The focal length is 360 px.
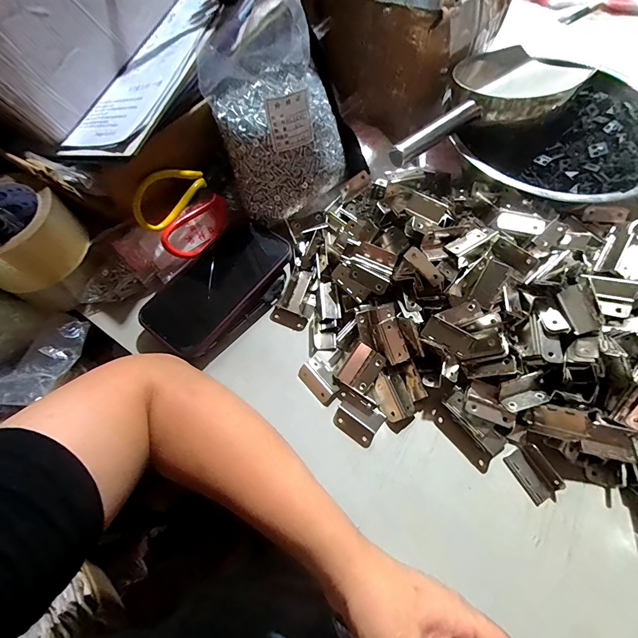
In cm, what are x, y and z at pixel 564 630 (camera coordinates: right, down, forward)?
(18.2, 23.0, 26.4)

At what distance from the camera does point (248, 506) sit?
25.9 cm

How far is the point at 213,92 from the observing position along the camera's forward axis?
0.348m

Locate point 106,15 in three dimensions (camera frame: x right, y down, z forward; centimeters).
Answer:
(-20.2, -28.9, 33.9)

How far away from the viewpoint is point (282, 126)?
13.27 inches

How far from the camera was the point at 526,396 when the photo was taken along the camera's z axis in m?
0.310

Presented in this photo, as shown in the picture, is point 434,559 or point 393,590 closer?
point 393,590

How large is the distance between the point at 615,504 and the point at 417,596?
0.192m

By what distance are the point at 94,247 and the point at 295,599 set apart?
466 mm

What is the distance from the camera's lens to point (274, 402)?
13.42 inches

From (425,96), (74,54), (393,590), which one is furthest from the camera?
(425,96)

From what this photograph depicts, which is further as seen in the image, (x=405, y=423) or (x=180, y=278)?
(x=180, y=278)

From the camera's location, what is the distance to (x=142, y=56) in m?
0.362

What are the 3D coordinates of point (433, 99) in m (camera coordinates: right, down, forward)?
(0.143, -0.273, 0.443)

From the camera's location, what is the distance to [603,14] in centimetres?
60.4

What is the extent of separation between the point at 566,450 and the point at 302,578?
0.354 m

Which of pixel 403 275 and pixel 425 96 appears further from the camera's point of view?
pixel 425 96

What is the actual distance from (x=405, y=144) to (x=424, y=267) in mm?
125

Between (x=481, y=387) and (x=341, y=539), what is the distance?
0.605ft

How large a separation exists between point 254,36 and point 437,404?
0.406 metres

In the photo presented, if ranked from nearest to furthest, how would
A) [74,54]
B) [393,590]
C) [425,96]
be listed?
[393,590], [74,54], [425,96]

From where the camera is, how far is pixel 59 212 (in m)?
0.318

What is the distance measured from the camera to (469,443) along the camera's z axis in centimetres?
31.8
